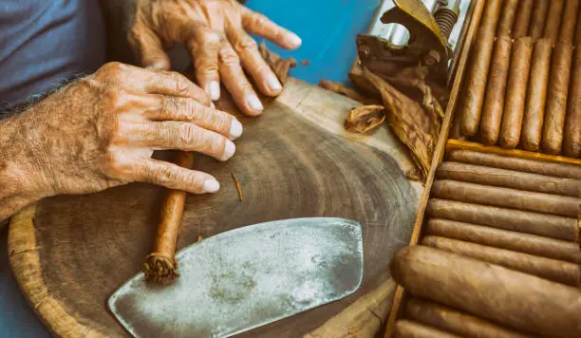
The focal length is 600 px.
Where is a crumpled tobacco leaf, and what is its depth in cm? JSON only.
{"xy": [409, 122], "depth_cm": 54.4}
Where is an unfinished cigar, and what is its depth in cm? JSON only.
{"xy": [505, 219], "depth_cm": 45.1}
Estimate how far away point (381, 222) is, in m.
0.48
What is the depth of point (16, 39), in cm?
53.4
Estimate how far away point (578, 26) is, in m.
0.59
